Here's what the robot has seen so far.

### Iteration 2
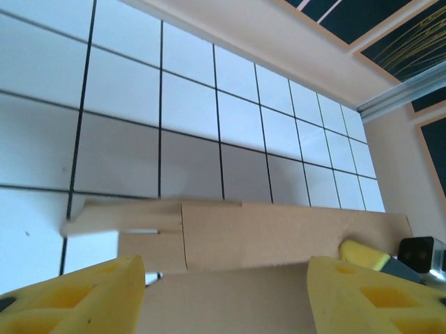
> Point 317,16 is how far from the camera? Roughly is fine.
0.51 meters
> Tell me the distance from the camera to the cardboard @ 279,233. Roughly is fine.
0.22 meters
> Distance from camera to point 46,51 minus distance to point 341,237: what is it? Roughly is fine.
0.06 meters

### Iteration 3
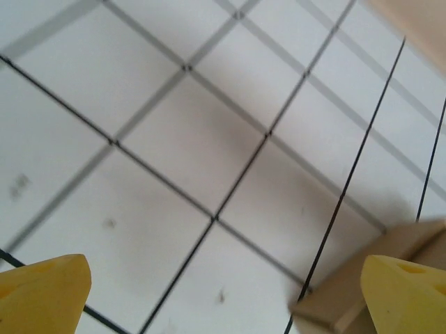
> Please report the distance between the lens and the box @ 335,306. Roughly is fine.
0.20 meters

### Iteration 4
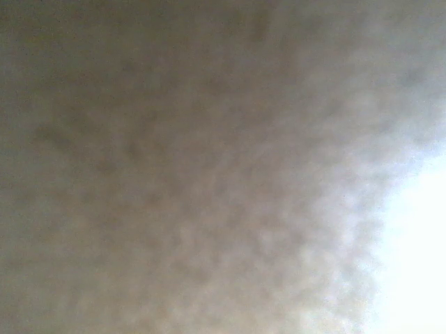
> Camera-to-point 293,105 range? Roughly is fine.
0.02 meters
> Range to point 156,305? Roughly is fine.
0.03 meters

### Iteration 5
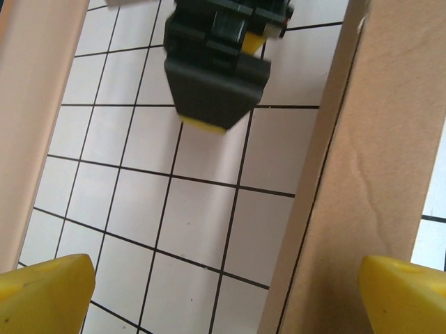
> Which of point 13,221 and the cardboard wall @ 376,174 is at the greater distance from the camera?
Point 13,221
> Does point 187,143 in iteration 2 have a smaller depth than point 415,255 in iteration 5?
No
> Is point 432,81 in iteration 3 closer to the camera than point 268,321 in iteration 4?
No
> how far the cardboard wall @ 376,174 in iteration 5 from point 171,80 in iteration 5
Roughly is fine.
0.12 meters
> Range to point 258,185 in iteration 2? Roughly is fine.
0.45 meters
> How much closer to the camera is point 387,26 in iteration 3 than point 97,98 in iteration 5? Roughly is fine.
0.07 meters
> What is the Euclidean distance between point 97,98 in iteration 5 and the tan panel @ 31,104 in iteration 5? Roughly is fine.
0.15 meters
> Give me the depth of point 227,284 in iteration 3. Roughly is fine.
0.21 meters
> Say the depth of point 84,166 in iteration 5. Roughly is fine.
0.46 meters
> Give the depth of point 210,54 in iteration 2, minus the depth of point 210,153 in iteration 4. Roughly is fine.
0.46 meters
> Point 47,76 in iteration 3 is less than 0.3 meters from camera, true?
Yes
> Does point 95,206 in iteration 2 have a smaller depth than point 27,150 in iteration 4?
No
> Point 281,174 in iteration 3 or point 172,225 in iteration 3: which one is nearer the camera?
Point 172,225 in iteration 3
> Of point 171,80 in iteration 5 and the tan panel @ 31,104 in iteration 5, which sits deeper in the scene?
The tan panel @ 31,104 in iteration 5
